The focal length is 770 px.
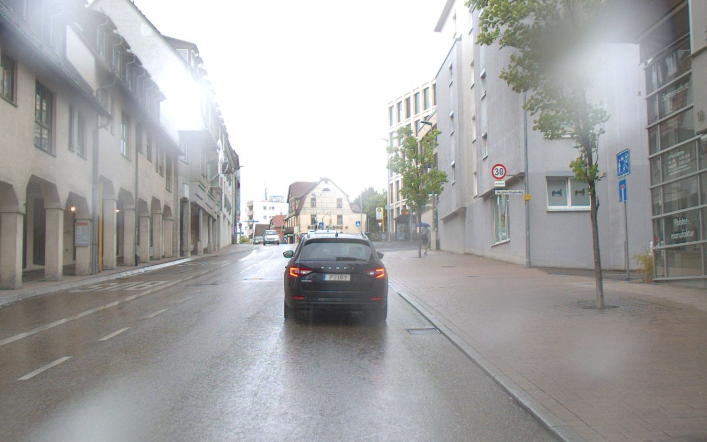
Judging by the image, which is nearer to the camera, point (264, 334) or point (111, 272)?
point (264, 334)

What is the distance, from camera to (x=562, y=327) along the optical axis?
11.6 meters

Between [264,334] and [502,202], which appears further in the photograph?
[502,202]

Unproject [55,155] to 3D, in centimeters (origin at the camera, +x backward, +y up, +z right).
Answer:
(-2467, 202, -953)

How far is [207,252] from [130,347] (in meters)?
48.6

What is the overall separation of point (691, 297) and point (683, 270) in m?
5.06

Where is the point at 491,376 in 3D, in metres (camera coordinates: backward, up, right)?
(-8.34, -1.60, 1.50)

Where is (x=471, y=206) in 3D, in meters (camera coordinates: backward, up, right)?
(-40.90, 0.74, 6.24)

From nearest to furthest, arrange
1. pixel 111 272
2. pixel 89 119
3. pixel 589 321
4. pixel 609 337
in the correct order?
pixel 609 337, pixel 589 321, pixel 89 119, pixel 111 272

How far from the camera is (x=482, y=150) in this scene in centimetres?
3654

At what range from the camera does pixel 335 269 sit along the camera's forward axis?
12.1 m

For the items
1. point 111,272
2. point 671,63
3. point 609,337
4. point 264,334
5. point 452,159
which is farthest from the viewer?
point 452,159

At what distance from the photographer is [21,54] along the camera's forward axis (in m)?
21.5

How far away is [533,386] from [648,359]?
1945 millimetres

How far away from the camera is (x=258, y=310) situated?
14813 millimetres

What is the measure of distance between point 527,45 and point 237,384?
9.02 metres

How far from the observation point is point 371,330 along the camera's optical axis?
12.1 m

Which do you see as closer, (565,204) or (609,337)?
(609,337)

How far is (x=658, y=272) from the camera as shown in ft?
61.4

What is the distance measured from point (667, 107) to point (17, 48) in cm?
1714

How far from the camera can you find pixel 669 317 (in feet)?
39.0

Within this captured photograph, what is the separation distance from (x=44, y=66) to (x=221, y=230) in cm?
4177

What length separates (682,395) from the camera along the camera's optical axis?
273 inches
